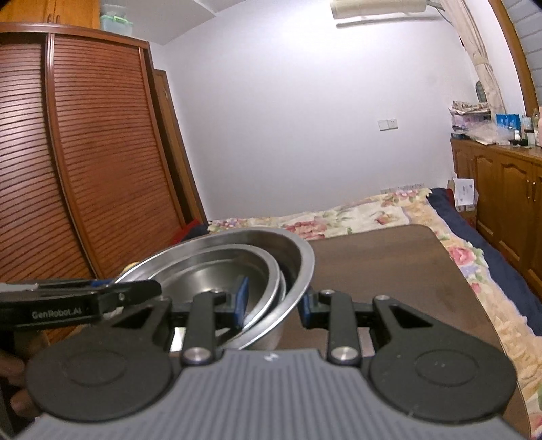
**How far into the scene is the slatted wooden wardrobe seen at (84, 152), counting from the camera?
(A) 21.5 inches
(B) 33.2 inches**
(B) 33.2 inches

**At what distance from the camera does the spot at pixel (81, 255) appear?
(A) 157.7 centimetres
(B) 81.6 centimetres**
(B) 81.6 centimetres

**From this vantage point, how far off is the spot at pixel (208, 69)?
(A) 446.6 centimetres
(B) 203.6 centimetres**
(B) 203.6 centimetres

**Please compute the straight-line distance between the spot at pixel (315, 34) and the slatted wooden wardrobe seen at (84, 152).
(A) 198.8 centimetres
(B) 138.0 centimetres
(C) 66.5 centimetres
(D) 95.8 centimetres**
(A) 198.8 centimetres

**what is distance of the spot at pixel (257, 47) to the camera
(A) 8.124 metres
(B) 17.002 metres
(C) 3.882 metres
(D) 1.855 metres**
(D) 1.855 metres

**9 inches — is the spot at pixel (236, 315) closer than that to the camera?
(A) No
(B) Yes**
(B) Yes

